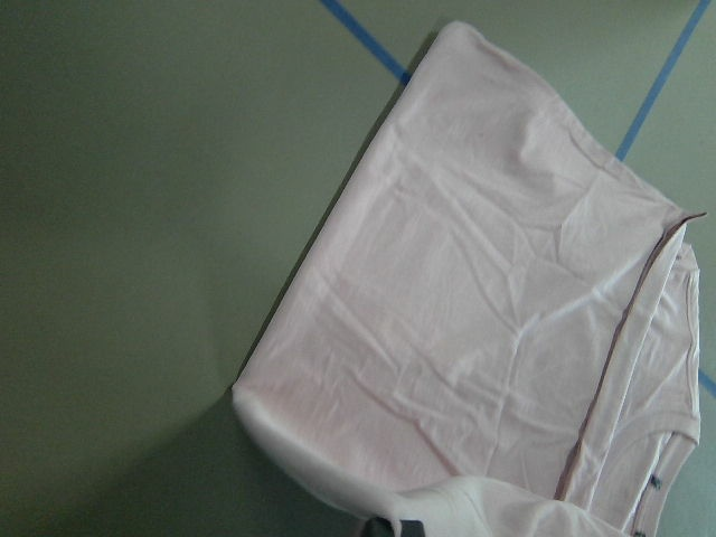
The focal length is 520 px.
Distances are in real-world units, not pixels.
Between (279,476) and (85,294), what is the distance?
0.157 metres

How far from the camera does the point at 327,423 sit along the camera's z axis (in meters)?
0.335

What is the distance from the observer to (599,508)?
1.360 ft

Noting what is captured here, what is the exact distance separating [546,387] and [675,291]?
170 millimetres

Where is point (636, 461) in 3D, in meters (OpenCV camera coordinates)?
(0.232, 0.159, 0.434)

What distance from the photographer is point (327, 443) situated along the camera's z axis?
33.4 centimetres

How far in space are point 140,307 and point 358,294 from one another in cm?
13.6

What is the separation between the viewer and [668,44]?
1.615ft

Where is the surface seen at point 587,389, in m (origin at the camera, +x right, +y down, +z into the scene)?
(0.185, 0.096, 0.421)

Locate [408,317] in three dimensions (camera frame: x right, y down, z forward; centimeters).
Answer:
(3.5, 3.2, 36.5)

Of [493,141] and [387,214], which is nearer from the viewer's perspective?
[387,214]

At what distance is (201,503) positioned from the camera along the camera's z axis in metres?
0.303

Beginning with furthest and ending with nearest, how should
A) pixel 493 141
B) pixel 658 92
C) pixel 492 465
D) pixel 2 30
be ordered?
1. pixel 658 92
2. pixel 493 141
3. pixel 492 465
4. pixel 2 30

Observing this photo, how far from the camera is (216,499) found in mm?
307

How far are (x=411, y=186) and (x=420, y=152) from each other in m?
0.027

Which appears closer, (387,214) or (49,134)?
(49,134)

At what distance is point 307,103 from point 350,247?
3.97 inches

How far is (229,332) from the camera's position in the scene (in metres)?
0.318

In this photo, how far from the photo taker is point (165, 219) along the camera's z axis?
0.309m

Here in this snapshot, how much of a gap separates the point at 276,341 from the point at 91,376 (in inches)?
4.15

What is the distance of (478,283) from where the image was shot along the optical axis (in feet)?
1.276

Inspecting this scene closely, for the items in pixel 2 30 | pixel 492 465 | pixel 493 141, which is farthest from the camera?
pixel 493 141

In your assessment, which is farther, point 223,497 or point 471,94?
point 471,94
